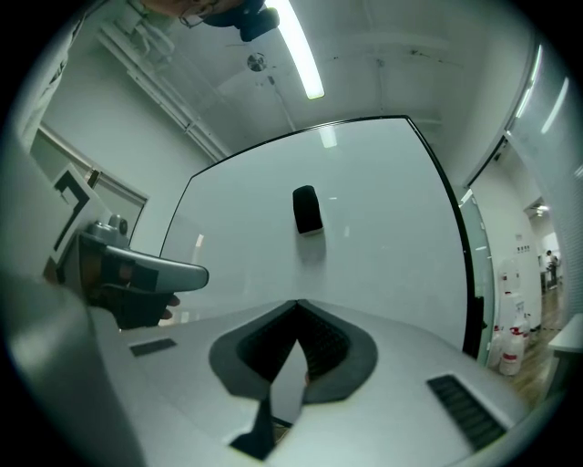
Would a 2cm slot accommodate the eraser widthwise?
No
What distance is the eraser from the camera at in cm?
28.0cm
